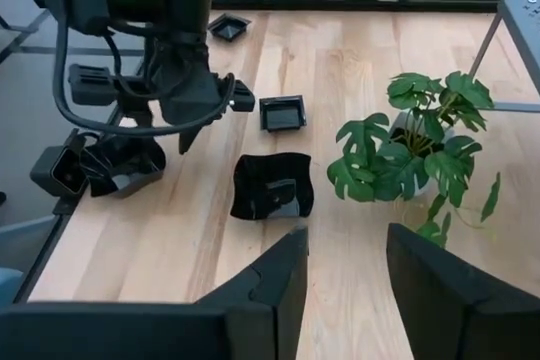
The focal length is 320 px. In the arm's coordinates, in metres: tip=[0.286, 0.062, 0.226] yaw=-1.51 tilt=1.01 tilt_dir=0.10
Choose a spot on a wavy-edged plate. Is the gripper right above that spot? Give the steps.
Wavy-edged plate: pixel (274, 185)
Spot straight below the gripper: (337, 355)
Offset right in the picture ≈ -0.068 m
Offset up in the picture ≈ 0.171 m
Picture right, in the arm's axes = (cos(yaw), sin(yaw)) = (cos(-1.51), sin(-1.51)) = (0.061, -0.998)
Picture up, in the arm's axes = (-sin(yaw), cos(yaw)) = (0.998, 0.061)
Move = offset right × picture right + offset up × picture up = -0.068 × (0.061, -0.998) + 0.171 × (0.998, 0.061) = (0.167, 0.078) m
Target = tip + move = (0.286, 0.062) + (0.167, 0.078) = (0.453, 0.140) m
Length of the move = √(0.167² + 0.078²) = 0.184 m
Lined up (within 0.02 m)? 0.184 ≥ 0.02, so no
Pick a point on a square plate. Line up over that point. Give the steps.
Square plate: pixel (283, 112)
Spot straight below the gripper: (337, 355)
Offset right in the picture ≈ -0.066 m
Offset up in the picture ≈ 0.307 m
Picture right, in the arm's axes = (cos(yaw), sin(yaw)) = (cos(-1.51), sin(-1.51)) = (0.061, -0.998)
Picture up, in the arm's axes = (-sin(yaw), cos(yaw)) = (0.998, 0.061)
Move = offset right × picture right + offset up × picture up = -0.066 × (0.061, -0.998) + 0.307 × (0.998, 0.061) = (0.302, 0.085) m
Target = tip + move = (0.286, 0.062) + (0.302, 0.085) = (0.588, 0.147) m
Length of the move = √(0.302² + 0.085²) = 0.314 m
Lined up before moving (within 0.02 m)? 0.314 ≥ 0.02, so no
